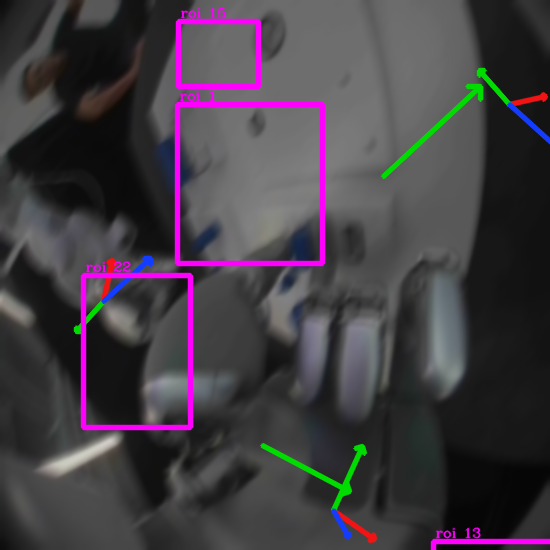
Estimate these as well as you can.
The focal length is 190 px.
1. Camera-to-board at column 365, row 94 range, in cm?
6 cm
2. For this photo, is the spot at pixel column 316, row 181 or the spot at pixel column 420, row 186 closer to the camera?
the spot at pixel column 420, row 186
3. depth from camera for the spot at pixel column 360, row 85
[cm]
6 cm
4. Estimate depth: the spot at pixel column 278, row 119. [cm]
10 cm
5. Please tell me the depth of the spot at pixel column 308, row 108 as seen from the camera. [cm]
8 cm
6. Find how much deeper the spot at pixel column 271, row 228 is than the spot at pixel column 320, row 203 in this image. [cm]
5 cm
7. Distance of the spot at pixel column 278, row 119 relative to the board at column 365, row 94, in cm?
6 cm
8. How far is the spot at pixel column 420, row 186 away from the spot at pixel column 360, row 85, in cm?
5 cm
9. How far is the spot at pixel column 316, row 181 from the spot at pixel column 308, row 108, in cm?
4 cm
